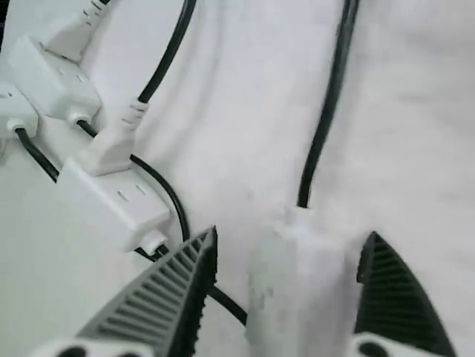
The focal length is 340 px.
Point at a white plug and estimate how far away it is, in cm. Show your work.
Pixel: (116, 204)
Opposite edges: (66, 161), (163, 243)
Size in pixels = √((163 - 66)² + (243 - 161)²) = 127 px
True size ≈ 6.3 cm
Depth = focal length × true size / size in pixels = 340 × 6.3 / 127 = 16.9 cm
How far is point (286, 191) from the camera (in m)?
0.137
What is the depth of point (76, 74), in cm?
19.6
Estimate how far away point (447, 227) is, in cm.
10.9
